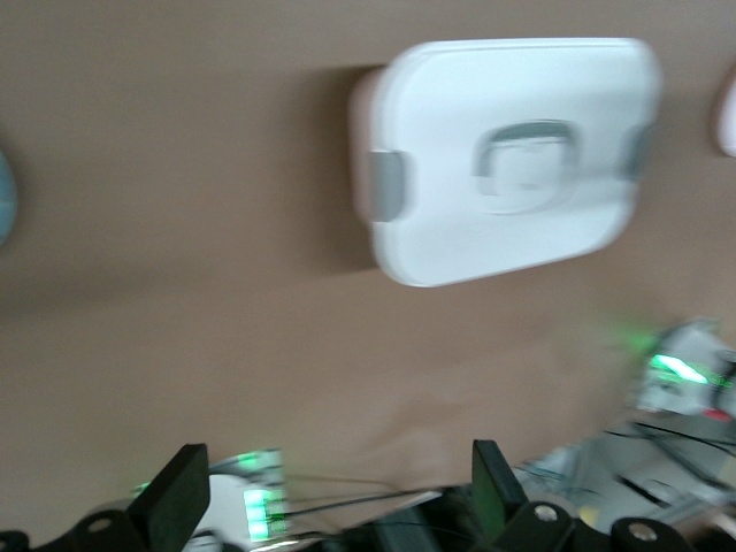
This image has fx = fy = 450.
Relative to the camera, is pixel [484, 397] farther off than the box @ [518, 247]? Yes or no? -> Yes
What's the depth to pixel [58, 253] in inches? Tell me briefly. -> 18.7 in.
distance camera pixel [8, 153]
Measure in inches. Tell me briefly. -> Pixel [8, 153] sits about 16.7 in away.
How far is pixel [484, 397] from pixel [608, 202] in inches? Tell me briefly. -> roughly 17.7 in
Distance from camera: which is greater, pixel [653, 262] or pixel [144, 142]? Tell me briefly. -> Pixel [653, 262] is further.
what depth is pixel [608, 202] at
Measure in inches. Tell me briefly. -> 21.3 in from the camera.
